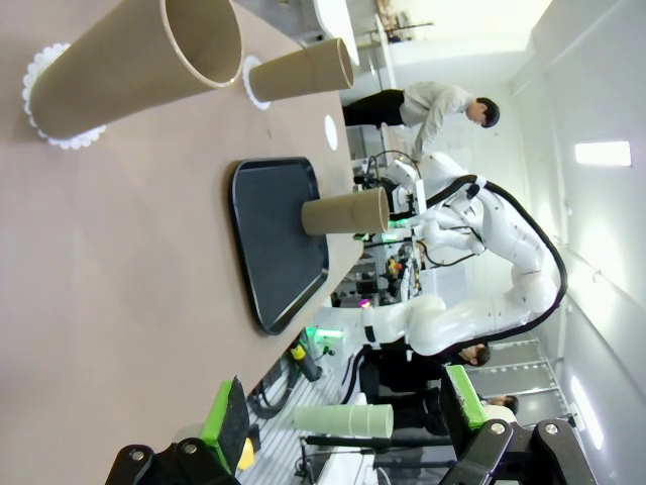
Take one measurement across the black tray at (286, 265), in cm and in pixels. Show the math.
True span ~ 26.2 cm
Edges: (267, 159), (293, 315)
Span in pixels = sqrt((293 - 267)**2 + (315 - 159)**2) = 158 px
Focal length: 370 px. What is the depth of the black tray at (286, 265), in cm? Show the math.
Depth = focal length * true span / span in pixels = 370 * 26.2 / 158 = 61.4 cm
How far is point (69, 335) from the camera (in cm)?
23.5
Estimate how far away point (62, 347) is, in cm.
22.7
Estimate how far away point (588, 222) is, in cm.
268.7
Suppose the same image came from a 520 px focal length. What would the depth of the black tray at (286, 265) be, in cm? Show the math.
Depth = focal length * true span / span in pixels = 520 * 26.2 / 158 = 86.2 cm
